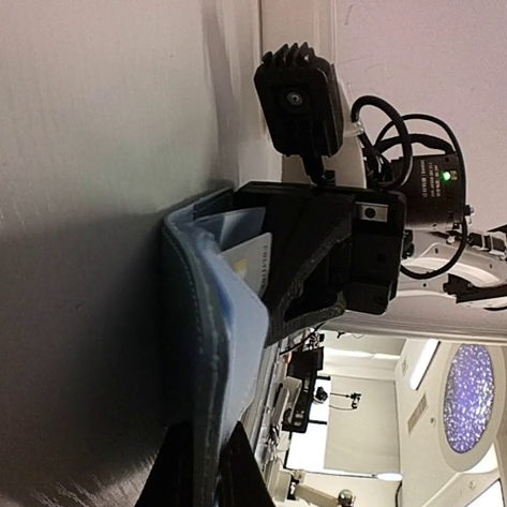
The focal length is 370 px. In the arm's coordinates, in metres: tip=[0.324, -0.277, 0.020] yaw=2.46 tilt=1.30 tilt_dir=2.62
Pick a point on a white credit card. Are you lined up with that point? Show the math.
White credit card: pixel (249, 257)
Where the gripper would land if lowered straight down: (123, 421)
Offset right in the picture: about 0.060 m
Offset up in the picture: about 0.036 m
Picture right, in the arm's axes = (cos(yaw), sin(yaw)) = (cos(2.46), sin(2.46)) = (-0.777, 0.630)
Picture up, in the arm's axes = (-sin(yaw), cos(yaw)) = (-0.630, -0.777)
Move = offset right * picture right + offset up * picture up = 0.060 * (-0.777, 0.630) + 0.036 * (-0.630, -0.777) = (-0.069, 0.010) m
Target = tip + move = (0.324, -0.277) + (-0.069, 0.010) = (0.255, -0.267) m
Distance to move = sqrt((-0.069)^2 + 0.010^2) = 0.070 m
Lined up (within 0.02 m)? 0.070 >= 0.02, so no
